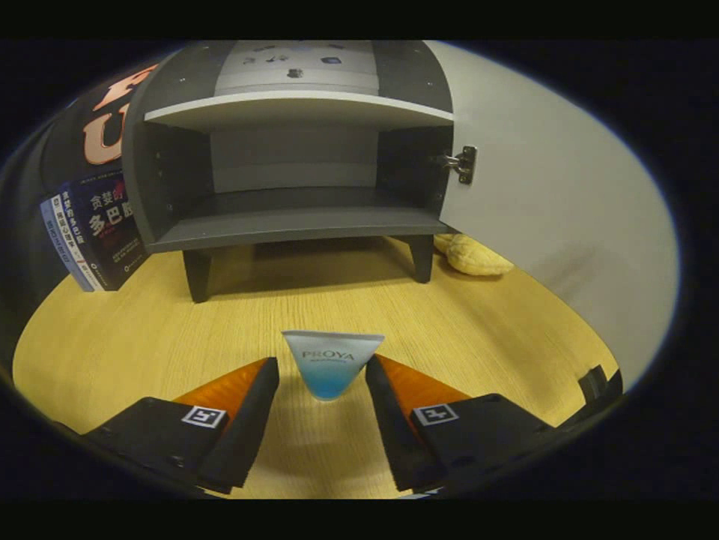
Which is closer to the camera if you compare the surface at (x=337, y=448) and the surface at (x=513, y=220)? Use a full sentence.

The surface at (x=337, y=448) and the surface at (x=513, y=220) differ in depth, and the closer of them is the surface at (x=337, y=448).

How far does the surface at (x=508, y=316) lie from the point of view of this shot? A rough figure will do. Use a full sentence.

The surface at (x=508, y=316) has a depth from the camera of 299 mm.

Need to know how much deeper the surface at (x=421, y=241) is than the surface at (x=202, y=224). A rough figure will do. Use a full sentence.

The extra depth of the surface at (x=421, y=241) over the surface at (x=202, y=224) is 92 mm.

How far away does the surface at (x=156, y=169) sit from the point where this was shot? A rough figure will do. Use a full sentence.

The surface at (x=156, y=169) lies at roughly 194 mm from the camera.

How far off is the surface at (x=337, y=448) from the surface at (x=513, y=220)? A rough figure will do. Use a full sentence.

The straight-line distance between the surface at (x=513, y=220) and the surface at (x=337, y=448) is 281 mm.

Depth to the surface at (x=454, y=331), please. A rough figure will do. Use a full sentence.

In camera coordinates, the surface at (x=454, y=331) has a depth of 268 mm.

